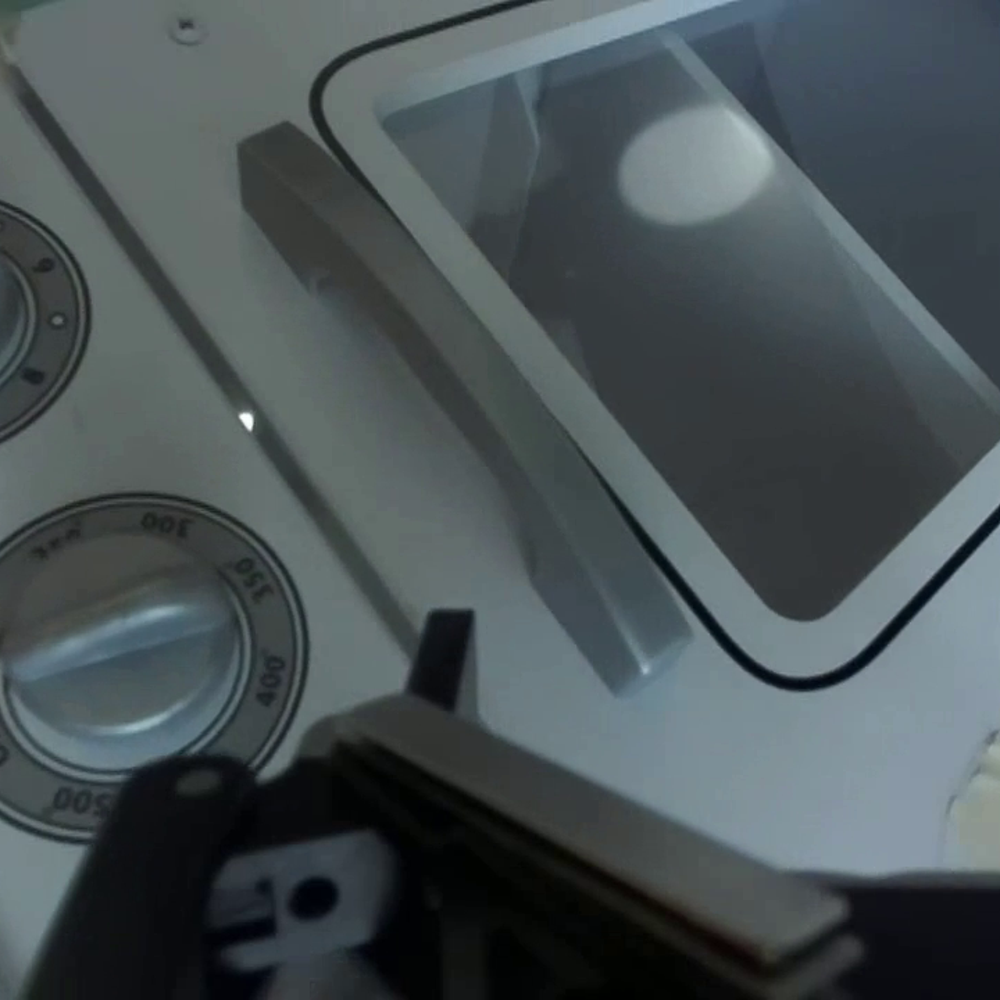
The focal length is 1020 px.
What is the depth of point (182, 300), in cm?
19.7
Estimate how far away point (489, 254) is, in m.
0.22
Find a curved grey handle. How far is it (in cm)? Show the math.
Position in the image: (315, 213)
Endpoints: (261, 133), (667, 665)
Size in pixels = √((667 − 261)² + (665 − 133)²) = 669 px
Actual size ≈ 12.4 cm
Distance = focal length × actual size / size in pixels = 1020 × 12.4 / 669 = 18.9 cm
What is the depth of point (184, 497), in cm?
18.1
